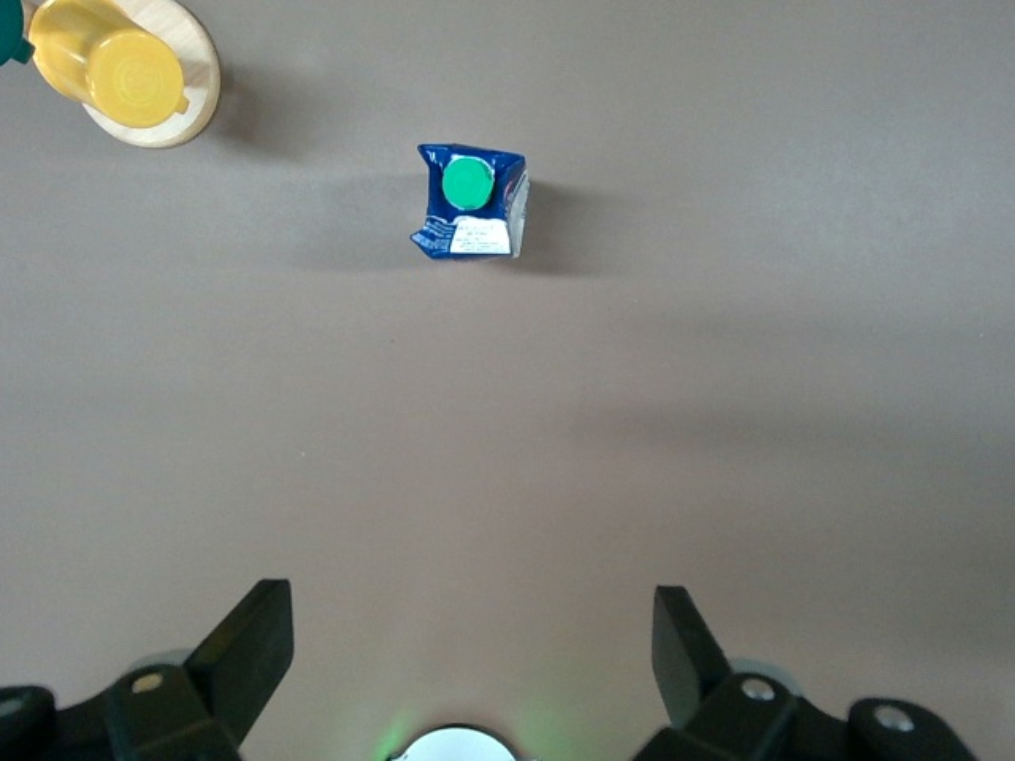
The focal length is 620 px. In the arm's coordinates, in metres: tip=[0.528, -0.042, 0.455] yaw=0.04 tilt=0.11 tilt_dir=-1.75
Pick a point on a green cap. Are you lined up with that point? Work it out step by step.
Green cap: pixel (467, 183)
Going straight down, the gripper lands at: (513, 359)
Error right in the image ~ -0.020 m
Error up in the image ~ 0.144 m
Image right, in the arm's axes = (cos(yaw), sin(yaw)) = (cos(0.04), sin(0.04)) = (0.999, 0.040)
Image up, in the arm's axes = (-sin(yaw), cos(yaw)) = (-0.040, 0.999)
Move = error right * image right + error up * image up = -0.020 * (0.999, 0.040) + 0.144 * (-0.040, 0.999) = (-0.026, 0.143) m
Goal = tip + move = (0.528, -0.042) + (-0.026, 0.143) = (0.502, 0.101) m
Distance to move = sqrt((-0.026)**2 + 0.143**2) = 0.145 m
Lined up (within 0.02 m)? 0.145 >= 0.02, so no
